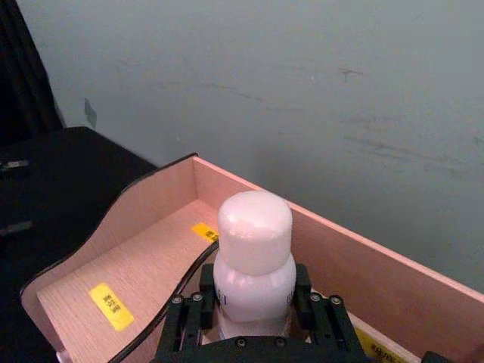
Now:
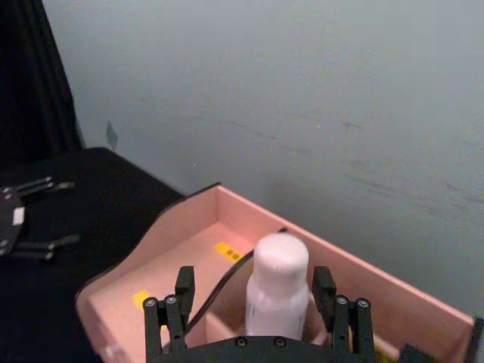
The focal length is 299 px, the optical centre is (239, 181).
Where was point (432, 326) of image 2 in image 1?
[461, 318]
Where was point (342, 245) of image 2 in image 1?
[344, 220]
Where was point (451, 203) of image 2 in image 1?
[480, 163]
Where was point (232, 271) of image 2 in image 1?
[206, 253]
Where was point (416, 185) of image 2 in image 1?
[433, 143]
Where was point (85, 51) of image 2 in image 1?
[52, 18]
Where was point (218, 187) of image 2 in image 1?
[195, 158]
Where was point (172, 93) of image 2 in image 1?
[146, 56]
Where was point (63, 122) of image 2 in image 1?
[39, 101]
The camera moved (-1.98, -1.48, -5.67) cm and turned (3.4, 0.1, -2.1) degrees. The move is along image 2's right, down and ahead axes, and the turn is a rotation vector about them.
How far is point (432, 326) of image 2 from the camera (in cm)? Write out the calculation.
In image 1: (461, 318)
Lens distortion: small
Without the rotation = (461, 318) rotated by (-3.4, -0.1, 2.1) degrees = (461, 348)
Disparity in x = 461 - 432 = 29 px
Pixels from centre = 461 - 239 = 222 px
Depth = (focal length * move right - pixels from centre * move ahead) / disparity = (299 * (-1.98) - 222 * (-5.67)) / 29 = (-592.02 - (-1258.74)) / 29 = 666.72 / 29 = 23.0 cm
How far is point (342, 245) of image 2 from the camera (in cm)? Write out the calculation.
In image 1: (344, 220)
Lens distortion: small
Without the rotation = (344, 220) rotated by (-3.4, -0.1, 2.1) degrees = (343, 242)
Disparity in y = 242 - 245 = -3 px, too small to triangulate
Estimated depth ≈ 38.5 cm
